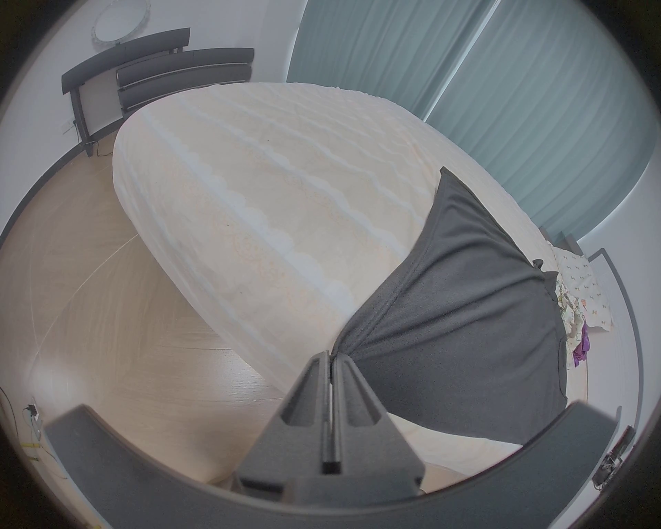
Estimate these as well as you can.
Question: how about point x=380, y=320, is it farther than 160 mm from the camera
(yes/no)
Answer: no

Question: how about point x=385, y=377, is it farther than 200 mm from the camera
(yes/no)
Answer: no

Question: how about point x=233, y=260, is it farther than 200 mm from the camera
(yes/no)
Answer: no

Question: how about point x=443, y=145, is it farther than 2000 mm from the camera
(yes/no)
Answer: no

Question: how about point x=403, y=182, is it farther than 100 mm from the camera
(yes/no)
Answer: yes

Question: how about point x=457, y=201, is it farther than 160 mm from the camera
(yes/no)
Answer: yes

